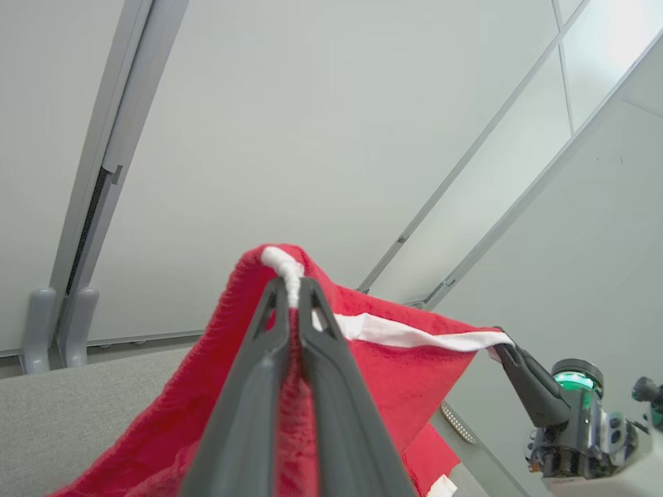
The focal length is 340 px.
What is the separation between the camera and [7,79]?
36.0 cm

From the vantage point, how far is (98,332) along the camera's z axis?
26.87 inches

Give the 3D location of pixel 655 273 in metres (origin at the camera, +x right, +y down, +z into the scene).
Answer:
(0.772, 0.061, 0.846)

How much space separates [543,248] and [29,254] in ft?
3.948

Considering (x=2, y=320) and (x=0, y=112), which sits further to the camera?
(x=2, y=320)

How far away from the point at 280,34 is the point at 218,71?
0.110 metres

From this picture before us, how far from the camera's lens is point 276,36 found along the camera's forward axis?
1.681ft

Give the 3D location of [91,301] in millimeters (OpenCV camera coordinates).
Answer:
(-472, 105, 616)

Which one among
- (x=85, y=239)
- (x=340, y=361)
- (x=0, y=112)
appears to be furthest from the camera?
(x=85, y=239)

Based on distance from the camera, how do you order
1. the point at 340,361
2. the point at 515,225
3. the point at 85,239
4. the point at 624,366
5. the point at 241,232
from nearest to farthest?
the point at 340,361
the point at 85,239
the point at 241,232
the point at 624,366
the point at 515,225

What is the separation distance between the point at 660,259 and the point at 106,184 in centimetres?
119.8

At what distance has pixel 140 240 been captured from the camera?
61.7cm

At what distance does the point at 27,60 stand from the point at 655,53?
51.20 inches

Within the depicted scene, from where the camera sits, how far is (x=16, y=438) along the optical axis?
26.6 centimetres

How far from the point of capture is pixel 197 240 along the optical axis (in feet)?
2.281

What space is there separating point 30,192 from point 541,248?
1.180m

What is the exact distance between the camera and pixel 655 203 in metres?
0.860

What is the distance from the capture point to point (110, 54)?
16.63 inches

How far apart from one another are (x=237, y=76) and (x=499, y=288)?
0.941 metres

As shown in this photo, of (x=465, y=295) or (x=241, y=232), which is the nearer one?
(x=241, y=232)

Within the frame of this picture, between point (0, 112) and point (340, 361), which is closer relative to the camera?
point (340, 361)

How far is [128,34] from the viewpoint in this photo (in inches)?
16.70

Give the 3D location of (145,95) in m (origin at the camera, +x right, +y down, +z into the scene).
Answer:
(-0.261, -0.216, 0.458)
